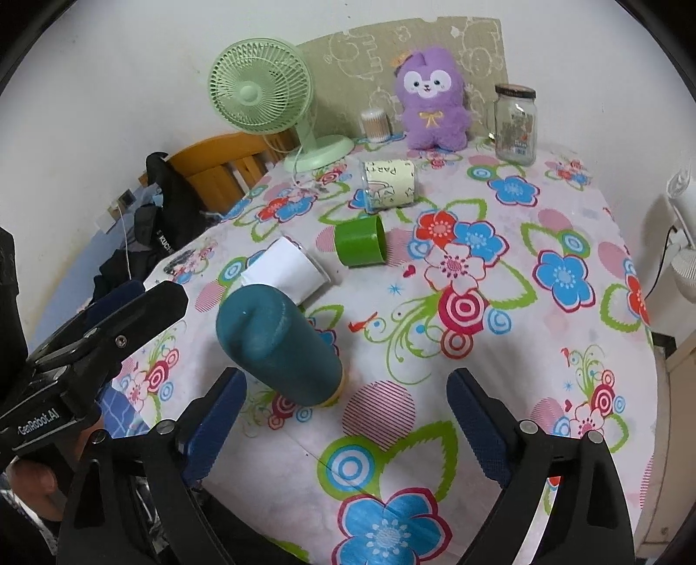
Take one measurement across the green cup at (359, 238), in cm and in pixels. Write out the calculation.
True size ≈ 5.0 cm
Edges: (357, 219), (362, 265)
Size in pixels = √((362 - 357)² + (265 - 219)²) = 46 px
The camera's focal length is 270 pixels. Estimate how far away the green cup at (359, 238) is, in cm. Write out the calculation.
Distance = focal length × true size / size in pixels = 270 × 5.0 / 46 = 29.3 cm
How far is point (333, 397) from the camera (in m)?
0.21
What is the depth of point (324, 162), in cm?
51.5
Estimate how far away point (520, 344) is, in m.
0.19
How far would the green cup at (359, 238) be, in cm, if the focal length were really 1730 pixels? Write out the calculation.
Distance = focal length × true size / size in pixels = 1730 × 5.0 / 46 = 188.0 cm
